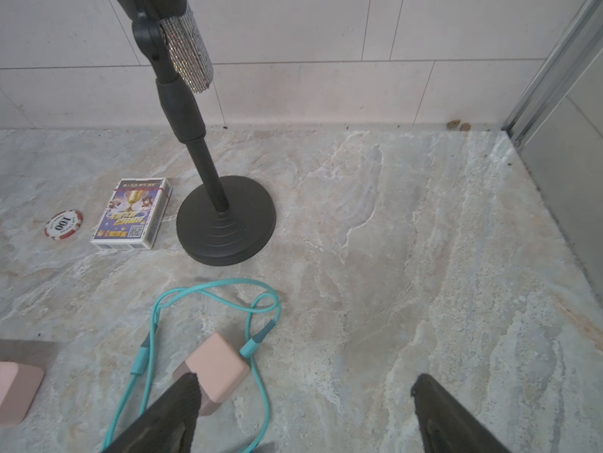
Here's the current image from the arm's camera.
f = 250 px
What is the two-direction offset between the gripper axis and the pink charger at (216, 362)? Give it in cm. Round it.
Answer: It's 7 cm to the left and 9 cm down in the gripper's frame.
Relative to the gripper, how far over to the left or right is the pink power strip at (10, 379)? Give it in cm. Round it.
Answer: About 24 cm to the left, I think.
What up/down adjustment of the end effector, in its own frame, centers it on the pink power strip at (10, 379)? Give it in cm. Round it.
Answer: It's 10 cm down in the gripper's frame.
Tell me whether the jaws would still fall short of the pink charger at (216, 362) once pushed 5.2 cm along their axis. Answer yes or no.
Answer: yes
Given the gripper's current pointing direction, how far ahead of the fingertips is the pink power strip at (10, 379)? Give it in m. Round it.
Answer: Around 0.07 m to go.
